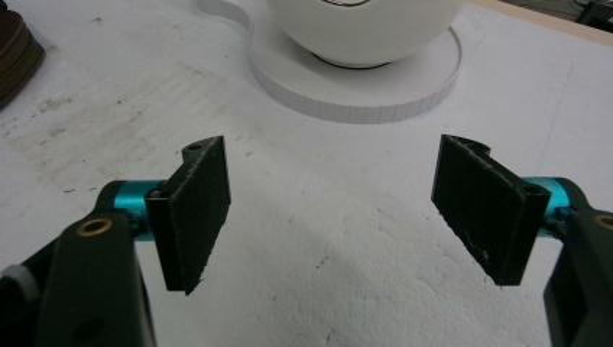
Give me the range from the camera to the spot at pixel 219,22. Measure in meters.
About 0.284 m from the camera.
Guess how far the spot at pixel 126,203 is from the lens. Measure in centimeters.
About 8.0 cm.
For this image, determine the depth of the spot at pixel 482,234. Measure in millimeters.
Estimated at 88 mm.
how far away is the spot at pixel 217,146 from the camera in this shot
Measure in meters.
Around 0.106 m.
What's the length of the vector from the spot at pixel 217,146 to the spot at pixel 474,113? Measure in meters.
roughly 0.184 m
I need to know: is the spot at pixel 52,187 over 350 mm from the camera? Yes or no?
No.
